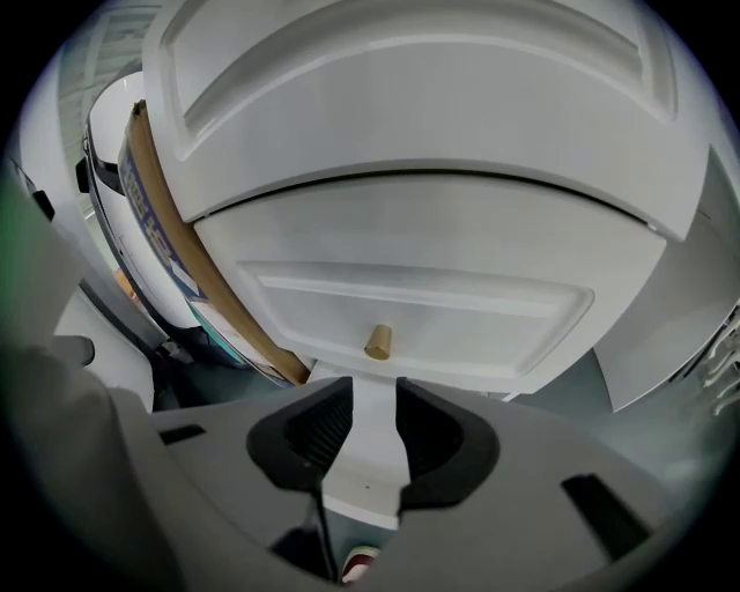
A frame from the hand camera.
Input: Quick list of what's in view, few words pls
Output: white cabinet, knob, gripper fingers, flat cardboard, part of a shoe
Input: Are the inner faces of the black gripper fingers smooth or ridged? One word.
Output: Ridged
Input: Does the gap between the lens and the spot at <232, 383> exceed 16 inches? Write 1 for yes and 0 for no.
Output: 1
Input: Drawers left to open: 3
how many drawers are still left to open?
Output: There are 3 drawers left to open.
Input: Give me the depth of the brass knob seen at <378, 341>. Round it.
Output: The camera is 5 inches from the brass knob seen at <378, 341>.
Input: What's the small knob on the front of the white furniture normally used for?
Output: It's gripped to pull the drawer or door open.
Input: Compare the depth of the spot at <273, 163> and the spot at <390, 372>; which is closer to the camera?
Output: the spot at <273, 163>
